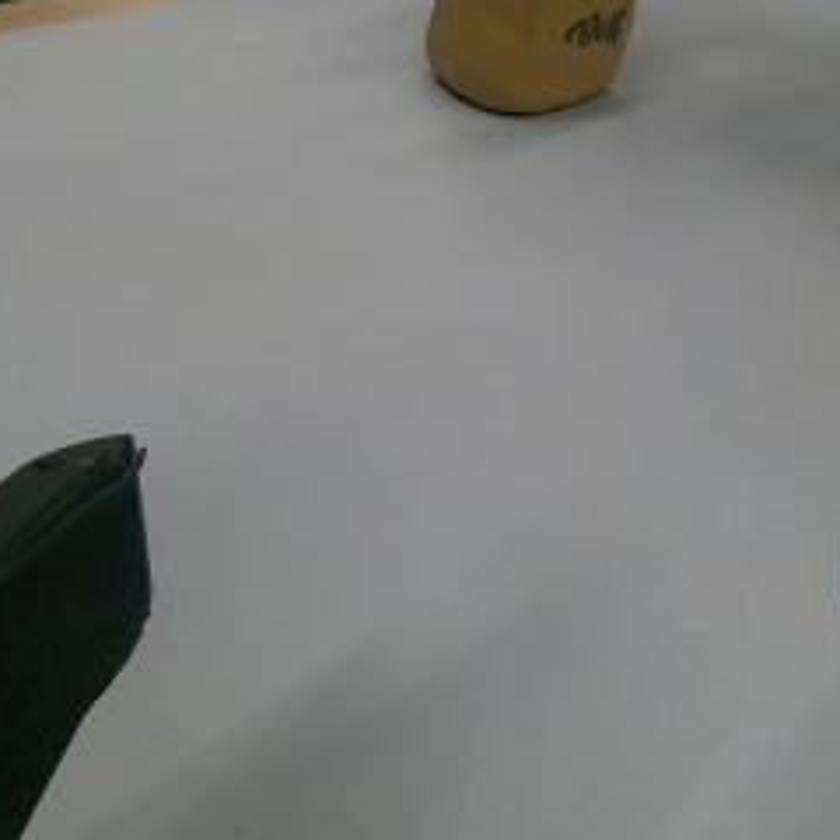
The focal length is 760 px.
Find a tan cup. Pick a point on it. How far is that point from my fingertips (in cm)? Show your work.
Where the fingertips would meet: at (482, 471), depth ≈ 11.4 cm
Tan cup: at (523, 54), depth ≈ 28.7 cm
Forward = object depth - fingertip depth = 28.7 - 11.4 = 17.3 cm
Right of the fingertips ≈ 3.0 cm
Down from the fingertips ≈ -14.6 cm
Straight-line distance = √(forward² + right² + down²) = √(17.3² + 3.0² + (-14.6)²) = 22.8 cm
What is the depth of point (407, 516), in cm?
16.6
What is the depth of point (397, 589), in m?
0.15
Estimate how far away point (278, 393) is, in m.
0.19
